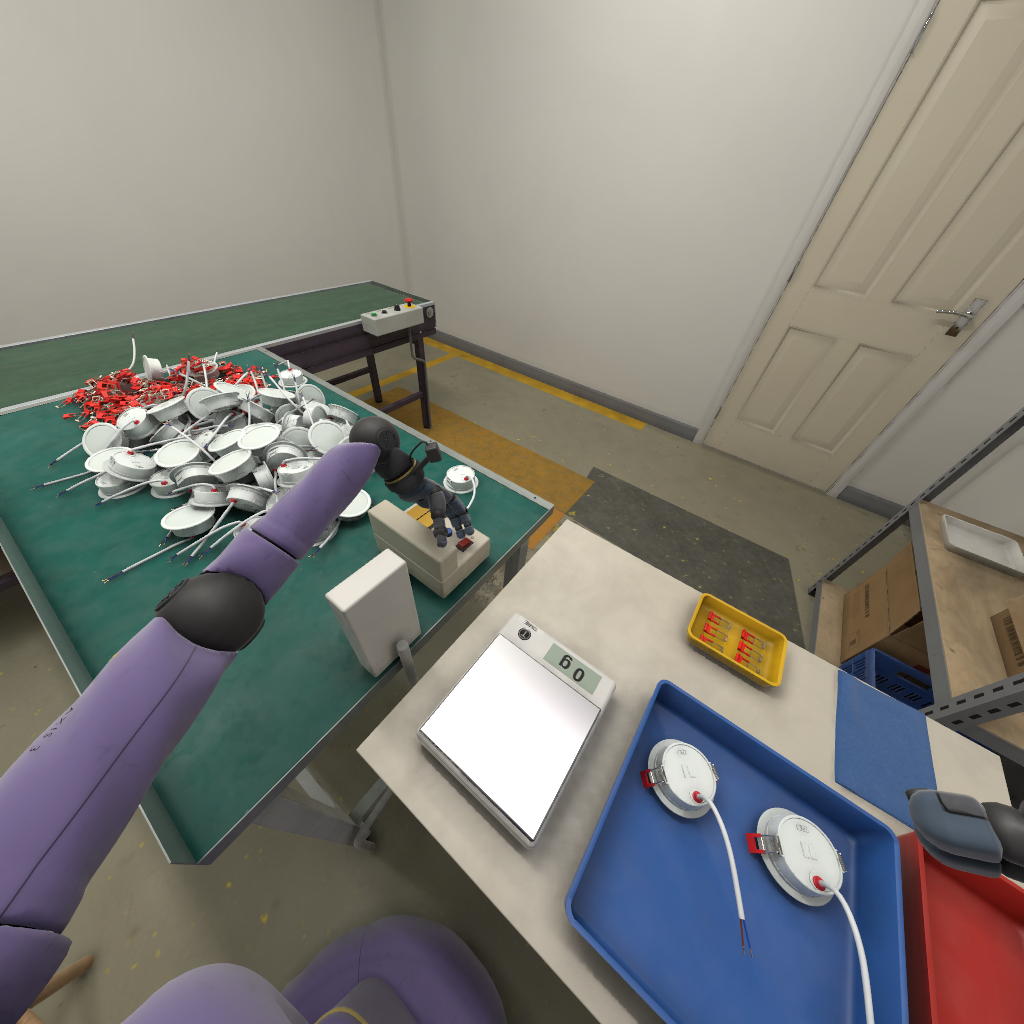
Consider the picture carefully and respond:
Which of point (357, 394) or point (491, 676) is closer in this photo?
point (491, 676)

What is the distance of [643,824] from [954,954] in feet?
1.165

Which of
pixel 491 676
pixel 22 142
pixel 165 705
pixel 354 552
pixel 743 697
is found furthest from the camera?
pixel 22 142

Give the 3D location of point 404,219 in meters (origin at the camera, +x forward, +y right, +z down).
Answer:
(3.038, -0.909, -2.474)

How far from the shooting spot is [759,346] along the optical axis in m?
2.082

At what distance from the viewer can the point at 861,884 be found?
44.2 centimetres

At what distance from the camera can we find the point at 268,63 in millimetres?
2043

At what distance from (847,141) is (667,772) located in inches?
98.40

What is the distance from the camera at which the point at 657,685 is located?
54.7cm

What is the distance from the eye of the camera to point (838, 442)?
211.3 cm

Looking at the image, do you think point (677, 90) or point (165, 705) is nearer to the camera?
point (165, 705)

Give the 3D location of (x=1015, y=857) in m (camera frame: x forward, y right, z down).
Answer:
(0.103, 0.144, 0.099)

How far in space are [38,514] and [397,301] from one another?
1.715 metres

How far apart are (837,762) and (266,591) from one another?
839 mm

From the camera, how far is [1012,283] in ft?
4.855

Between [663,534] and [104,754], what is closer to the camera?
[104,754]

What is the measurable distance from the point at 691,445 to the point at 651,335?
0.799 meters

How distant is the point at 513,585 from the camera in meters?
0.724

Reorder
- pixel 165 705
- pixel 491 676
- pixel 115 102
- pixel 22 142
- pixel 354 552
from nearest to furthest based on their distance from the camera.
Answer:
1. pixel 165 705
2. pixel 491 676
3. pixel 354 552
4. pixel 22 142
5. pixel 115 102

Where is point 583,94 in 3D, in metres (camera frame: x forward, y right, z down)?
(1.948, 0.388, -2.264)

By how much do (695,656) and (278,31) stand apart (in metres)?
3.651

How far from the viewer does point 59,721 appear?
0.897ft

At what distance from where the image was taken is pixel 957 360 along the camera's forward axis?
1.665 meters
